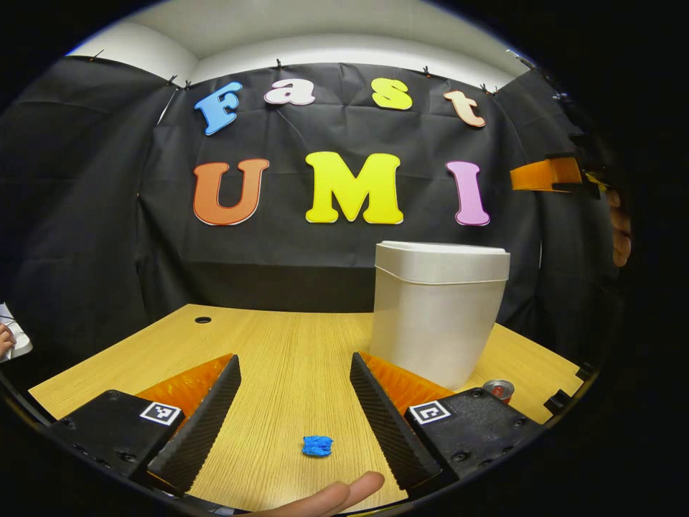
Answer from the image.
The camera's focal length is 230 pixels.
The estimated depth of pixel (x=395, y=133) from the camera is 30.2 inches.
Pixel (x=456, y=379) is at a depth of 11.7 inches.
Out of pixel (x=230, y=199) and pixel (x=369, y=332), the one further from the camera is pixel (x=230, y=199).
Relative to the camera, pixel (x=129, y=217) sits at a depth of 22.4 inches.
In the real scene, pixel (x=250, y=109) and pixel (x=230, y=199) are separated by 18.9 inches, point to point.
